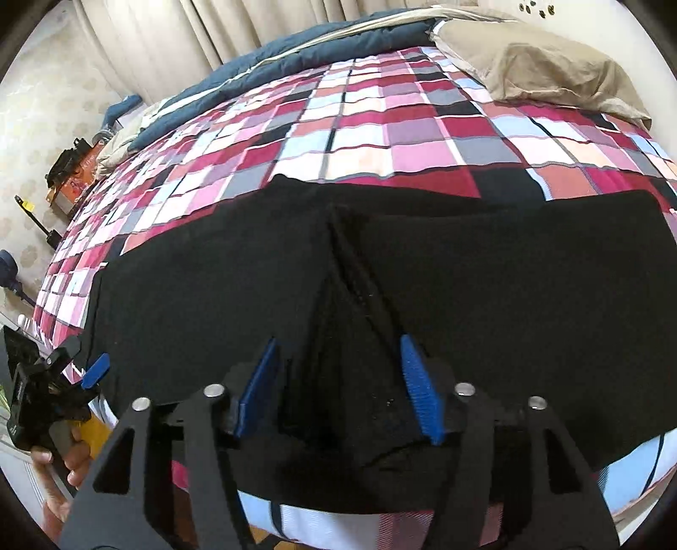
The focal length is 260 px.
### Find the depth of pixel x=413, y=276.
13.5 cm

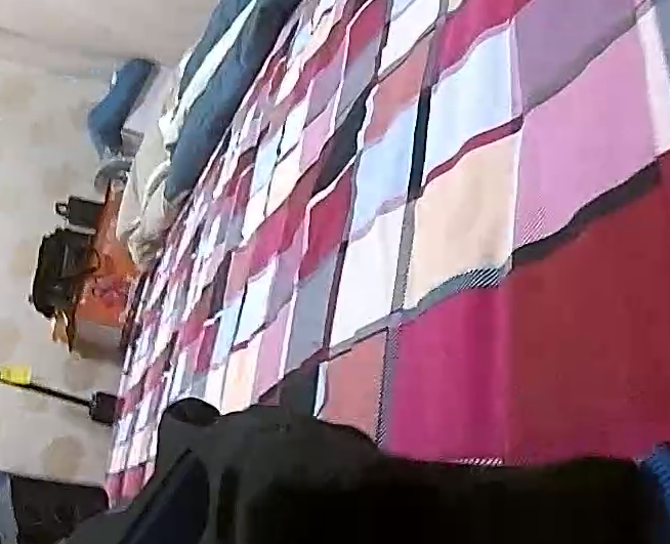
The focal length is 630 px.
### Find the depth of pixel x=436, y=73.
29.3 cm

